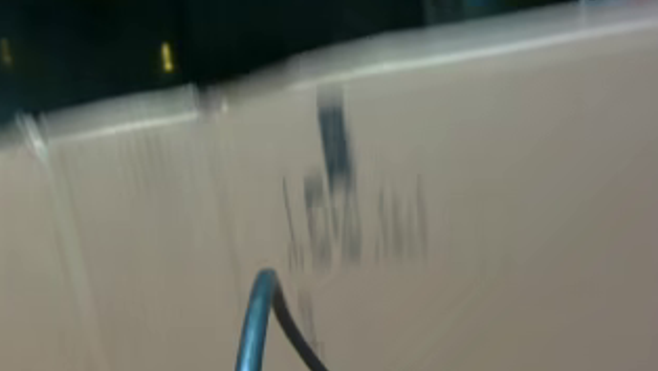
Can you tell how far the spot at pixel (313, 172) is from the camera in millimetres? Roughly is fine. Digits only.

544

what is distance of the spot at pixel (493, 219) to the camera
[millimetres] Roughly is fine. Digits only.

539

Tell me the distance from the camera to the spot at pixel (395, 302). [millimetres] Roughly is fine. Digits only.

555

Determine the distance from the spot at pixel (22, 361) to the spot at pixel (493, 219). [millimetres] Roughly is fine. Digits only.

431

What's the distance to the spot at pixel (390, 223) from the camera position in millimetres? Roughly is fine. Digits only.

546

